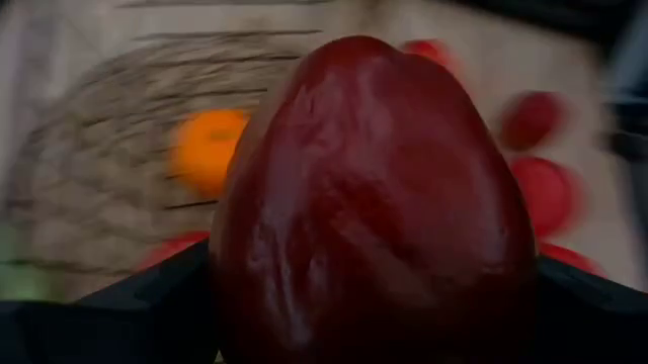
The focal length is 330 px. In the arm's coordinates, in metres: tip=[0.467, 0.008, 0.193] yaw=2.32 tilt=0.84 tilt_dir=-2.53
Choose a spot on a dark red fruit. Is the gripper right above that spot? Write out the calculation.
Dark red fruit: at (370, 202)
Going straight down, the gripper lands at: (356, 242)
Gap right in the picture ≈ -0.010 m, ignoring height (the point only appears right of the landing spot because of the viewpoint)
Gap up in the picture ≈ -0.009 m, ignoring height (the point only appears above the landing spot because of the viewpoint)
Picture right, in the arm's axes = (cos(yaw), sin(yaw)) = (cos(2.32), sin(2.32)) = (-0.681, 0.732)
Picture up, in the arm's axes = (-sin(yaw), cos(yaw)) = (-0.732, -0.681)
Move = gap right × picture right + gap up × picture up = -0.010 × (-0.681, 0.732) + (-0.009) × (-0.732, -0.681) = (0.013, -0.001) m
Goal = tip + move = (0.467, 0.008) + (0.013, -0.001) = (0.480, 0.007) m
Length of the move = √(0.013² + (-0.001)²) = 0.013 m
Lined up (within 0.02 m)? 0.013 < 0.02, so yes
